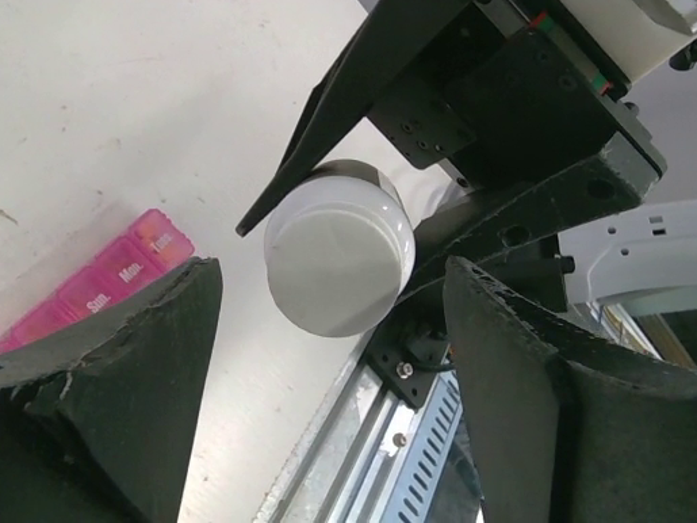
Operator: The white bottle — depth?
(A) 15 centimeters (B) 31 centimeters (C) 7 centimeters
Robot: (A)
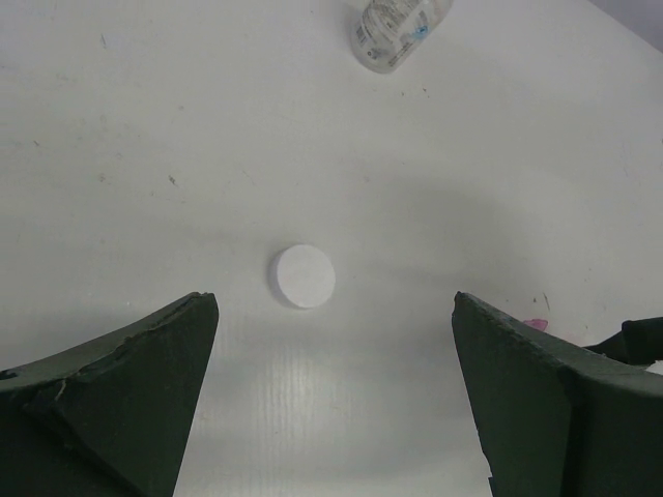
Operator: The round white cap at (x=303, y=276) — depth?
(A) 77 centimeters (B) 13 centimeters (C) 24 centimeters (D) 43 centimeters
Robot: (C)
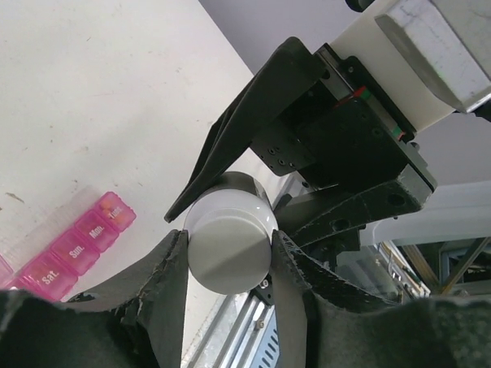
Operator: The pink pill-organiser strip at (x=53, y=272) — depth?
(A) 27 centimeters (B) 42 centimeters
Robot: (A)
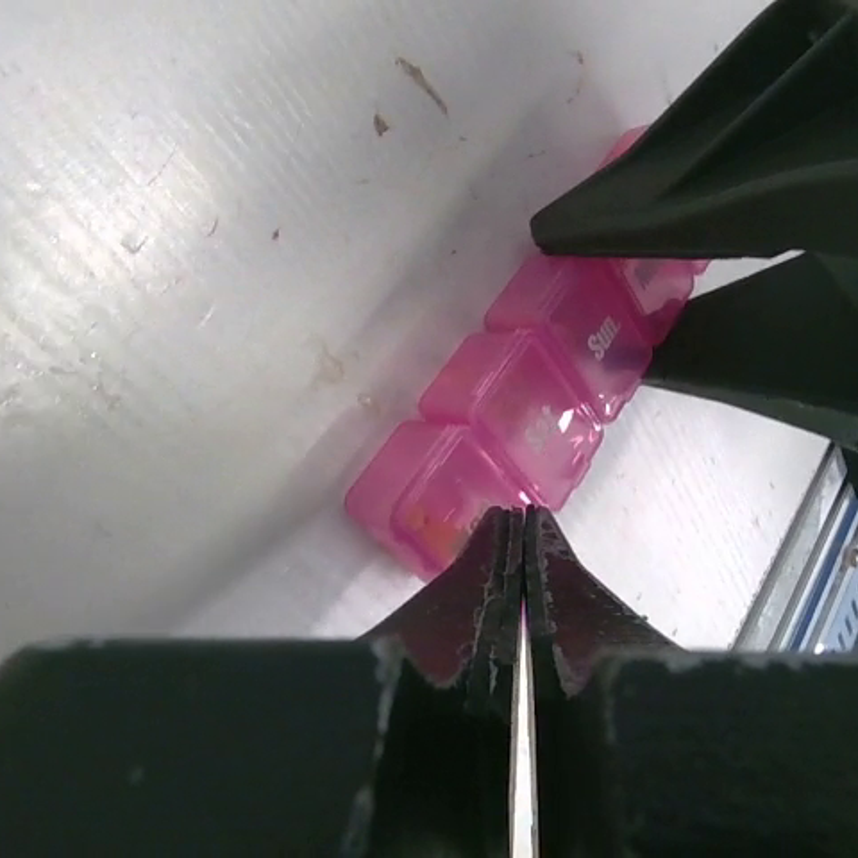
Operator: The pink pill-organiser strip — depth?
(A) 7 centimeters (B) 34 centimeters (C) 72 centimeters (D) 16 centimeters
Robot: (D)
